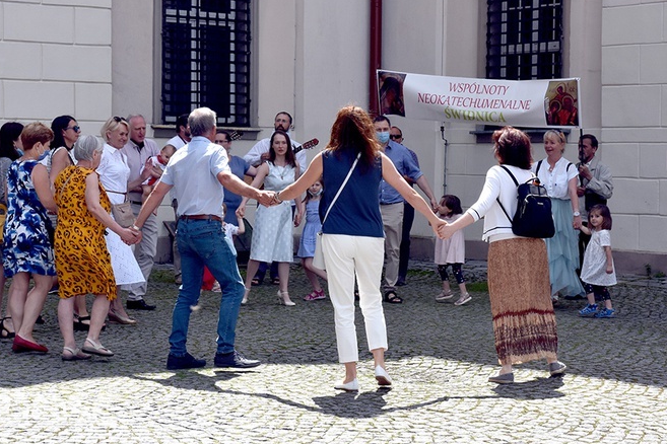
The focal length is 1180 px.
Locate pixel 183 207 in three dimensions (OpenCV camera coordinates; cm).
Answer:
(-99, -10, 780)

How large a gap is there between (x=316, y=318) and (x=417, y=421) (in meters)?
4.18

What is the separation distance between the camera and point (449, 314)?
10791 mm

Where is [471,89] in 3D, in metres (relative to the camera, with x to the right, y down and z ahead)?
(1.51, -1.45, 12.94)

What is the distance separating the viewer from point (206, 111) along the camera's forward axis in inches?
311

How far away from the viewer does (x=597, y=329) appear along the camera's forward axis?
9838 mm

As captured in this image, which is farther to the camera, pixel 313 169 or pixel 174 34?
pixel 174 34

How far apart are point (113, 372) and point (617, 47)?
8.45m

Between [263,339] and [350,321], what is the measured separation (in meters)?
2.10

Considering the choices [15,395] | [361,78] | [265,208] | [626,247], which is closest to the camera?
[15,395]

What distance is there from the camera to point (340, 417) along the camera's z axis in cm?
634

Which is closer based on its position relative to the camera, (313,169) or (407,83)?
(313,169)

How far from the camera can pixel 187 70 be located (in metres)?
15.6

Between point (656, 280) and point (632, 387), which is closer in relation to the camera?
point (632, 387)

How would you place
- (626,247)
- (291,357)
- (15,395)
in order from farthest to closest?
1. (626,247)
2. (291,357)
3. (15,395)

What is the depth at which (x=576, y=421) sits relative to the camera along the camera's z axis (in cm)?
628

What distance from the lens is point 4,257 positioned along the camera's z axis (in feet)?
28.5

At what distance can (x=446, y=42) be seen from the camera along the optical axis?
15.8 meters

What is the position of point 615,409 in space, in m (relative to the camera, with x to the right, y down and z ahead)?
(1.58, 1.05, 6.58)

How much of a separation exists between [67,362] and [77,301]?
1673mm

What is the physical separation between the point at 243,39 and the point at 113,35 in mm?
1953

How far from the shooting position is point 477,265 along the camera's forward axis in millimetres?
14703

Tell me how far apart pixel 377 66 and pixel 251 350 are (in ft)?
27.3
